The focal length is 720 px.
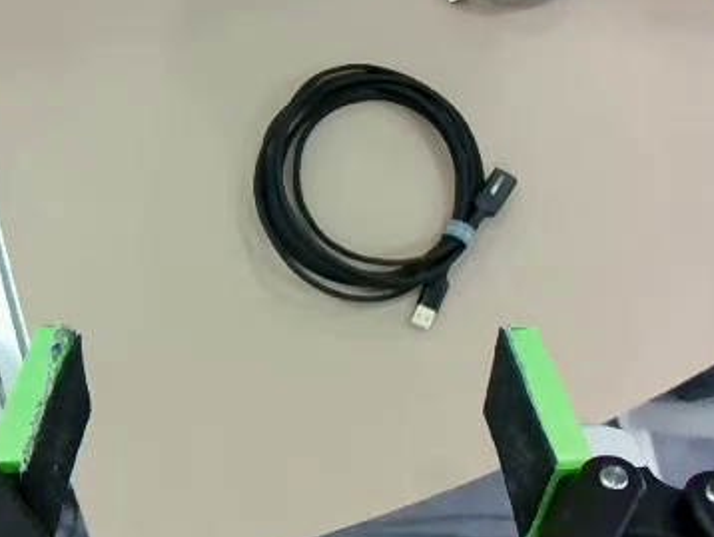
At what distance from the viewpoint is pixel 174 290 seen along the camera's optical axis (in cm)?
44.2

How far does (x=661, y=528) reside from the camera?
0.098m

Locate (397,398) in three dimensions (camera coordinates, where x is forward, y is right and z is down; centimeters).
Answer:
(45.5, 2.7, 8.3)

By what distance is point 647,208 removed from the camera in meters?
0.501

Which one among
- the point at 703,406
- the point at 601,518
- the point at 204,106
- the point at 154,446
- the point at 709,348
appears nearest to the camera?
the point at 601,518

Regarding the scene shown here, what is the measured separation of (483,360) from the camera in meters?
0.467

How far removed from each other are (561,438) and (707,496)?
0.026 m

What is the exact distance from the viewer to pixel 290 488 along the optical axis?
43.8cm

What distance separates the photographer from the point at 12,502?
8.7 centimetres

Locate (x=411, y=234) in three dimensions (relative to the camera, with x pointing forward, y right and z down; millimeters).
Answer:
(470, 36, -22)

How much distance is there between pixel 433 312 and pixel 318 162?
0.401 ft

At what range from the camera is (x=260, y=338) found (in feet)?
1.464

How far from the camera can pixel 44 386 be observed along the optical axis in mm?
114

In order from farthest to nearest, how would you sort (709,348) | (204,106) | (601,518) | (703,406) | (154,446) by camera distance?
(703,406) > (709,348) > (204,106) > (154,446) > (601,518)

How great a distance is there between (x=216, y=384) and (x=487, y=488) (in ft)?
3.365

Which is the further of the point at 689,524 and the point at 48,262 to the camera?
the point at 48,262

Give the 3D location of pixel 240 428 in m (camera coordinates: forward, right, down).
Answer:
(0.437, -0.071, 0.100)

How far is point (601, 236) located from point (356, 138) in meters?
0.186

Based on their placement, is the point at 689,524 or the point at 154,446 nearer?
the point at 689,524

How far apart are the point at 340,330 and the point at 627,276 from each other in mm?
209

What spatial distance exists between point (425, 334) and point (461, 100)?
0.532 ft

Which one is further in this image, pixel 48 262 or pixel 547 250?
pixel 547 250

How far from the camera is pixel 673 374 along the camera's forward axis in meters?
0.488
